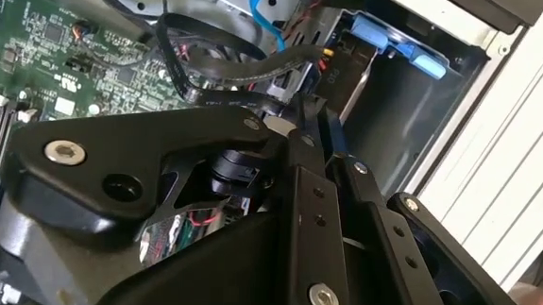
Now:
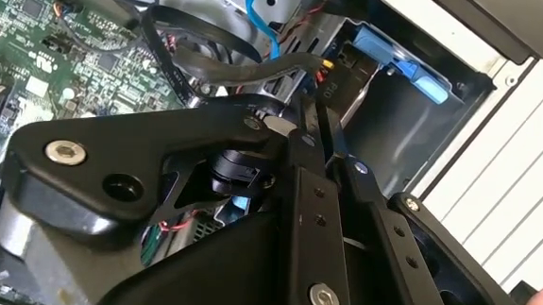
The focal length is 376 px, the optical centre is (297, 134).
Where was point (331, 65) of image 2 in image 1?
[332, 53]
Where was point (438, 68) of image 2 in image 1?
[434, 46]
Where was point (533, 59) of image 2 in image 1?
[522, 27]
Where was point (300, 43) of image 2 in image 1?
[304, 37]
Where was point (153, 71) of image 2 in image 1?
[169, 79]
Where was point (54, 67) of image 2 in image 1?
[78, 86]
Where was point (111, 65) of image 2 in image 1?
[130, 78]
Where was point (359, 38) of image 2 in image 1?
[355, 25]
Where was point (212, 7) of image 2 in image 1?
[217, 12]
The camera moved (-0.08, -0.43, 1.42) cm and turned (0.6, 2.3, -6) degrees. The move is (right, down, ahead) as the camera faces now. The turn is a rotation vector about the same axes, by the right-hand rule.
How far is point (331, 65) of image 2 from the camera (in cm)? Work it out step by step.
Same point in image 1: (332, 53)
Lens distortion: small
Without the rotation = (332, 53) rotated by (-0.6, -2.3, 6) degrees = (325, 61)
Parallax in x = 325 − 331 = -6 px, too small to triangulate
Depth ≈ 16.7 cm
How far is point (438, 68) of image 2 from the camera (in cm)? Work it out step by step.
Same point in image 1: (434, 46)
Lens distortion: small
Without the rotation = (434, 46) rotated by (-0.6, -2.3, 6) degrees = (425, 65)
Parallax in x = 425 − 438 = -13 px
Pixels from centre = 425 − 297 = 128 px
Depth = (focal length × move right − pixels from centre × move ahead) ÷ parallax = (376 × (-0.08) − 128 × 1.42) ÷ (-13) = (-30.08 − 181.76) ÷ (-13) = -211.84 ÷ (-13) = 16.3 cm
